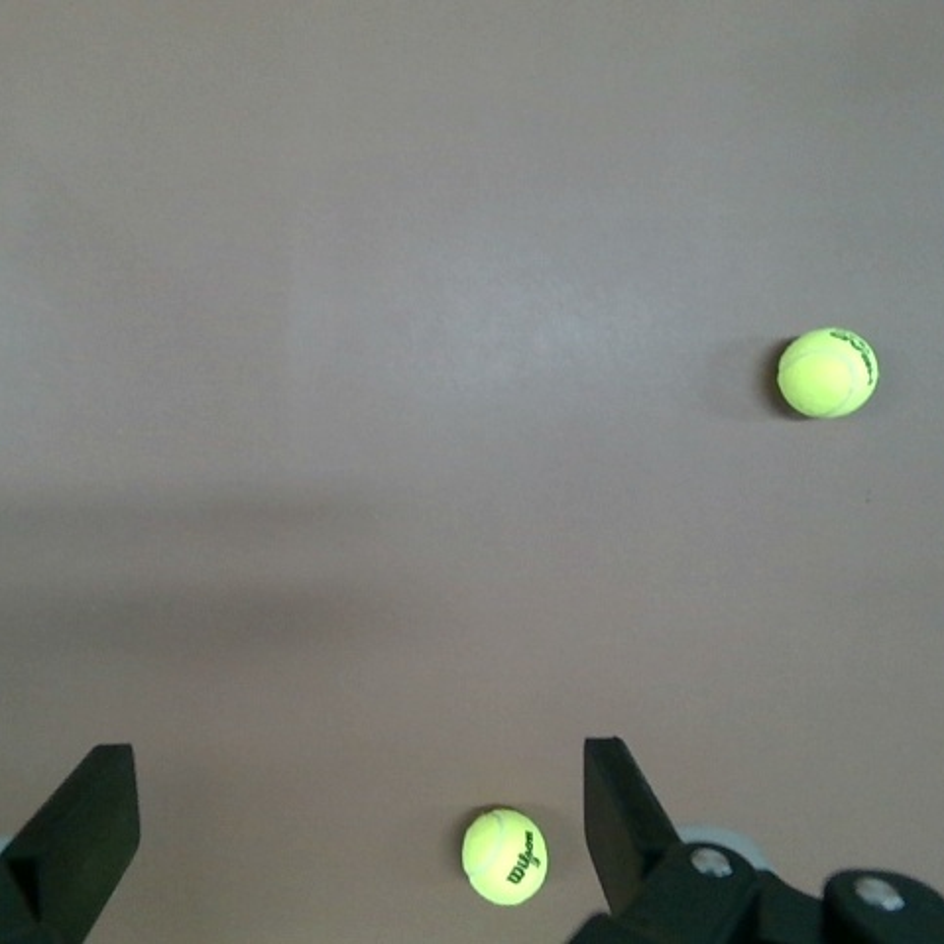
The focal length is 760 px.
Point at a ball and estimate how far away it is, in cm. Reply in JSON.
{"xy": [506, 850], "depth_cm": 59.2}
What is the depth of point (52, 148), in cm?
57.4
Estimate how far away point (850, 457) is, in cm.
61.1
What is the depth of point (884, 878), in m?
0.10
